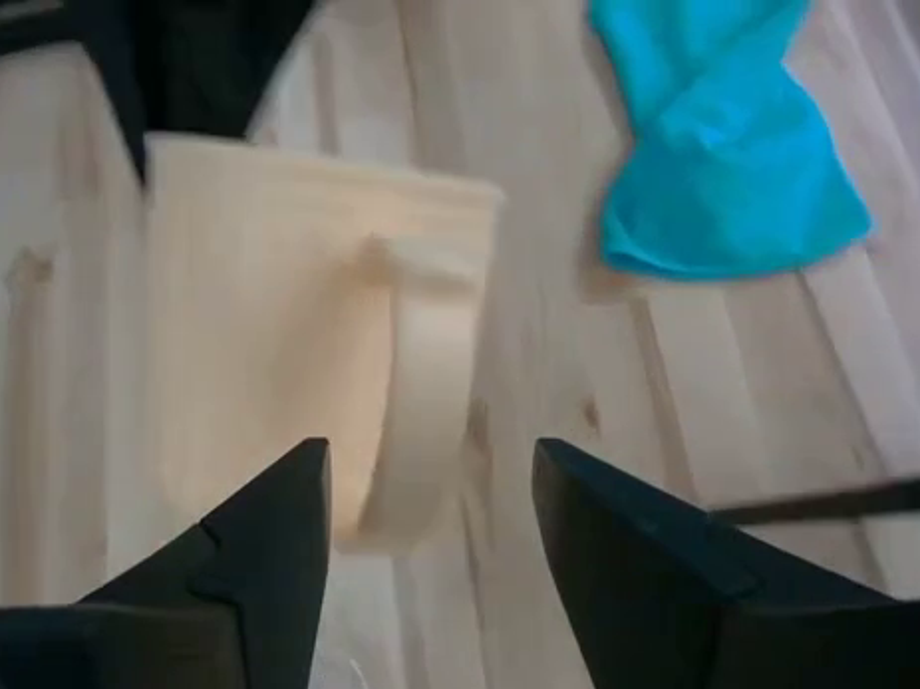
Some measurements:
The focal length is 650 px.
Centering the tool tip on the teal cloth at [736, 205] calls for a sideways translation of 7.7 in right.
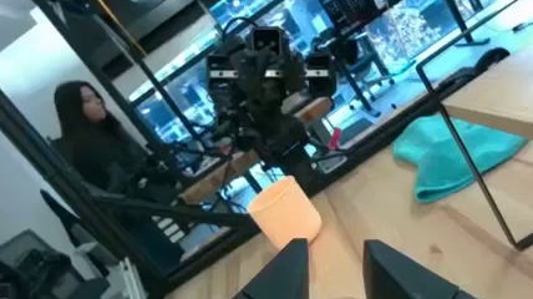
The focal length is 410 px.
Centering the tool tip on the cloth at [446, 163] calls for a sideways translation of 6.4 in right.
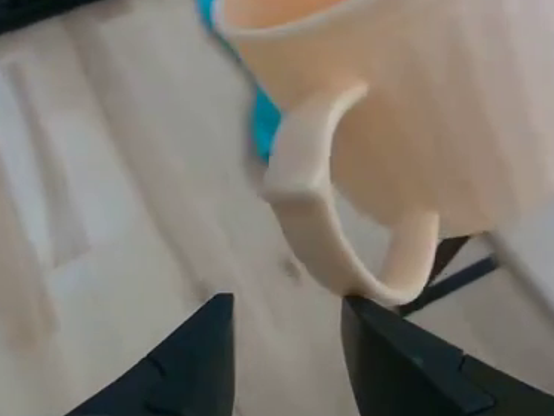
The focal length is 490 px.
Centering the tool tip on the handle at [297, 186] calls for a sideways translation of 0.1 in left.
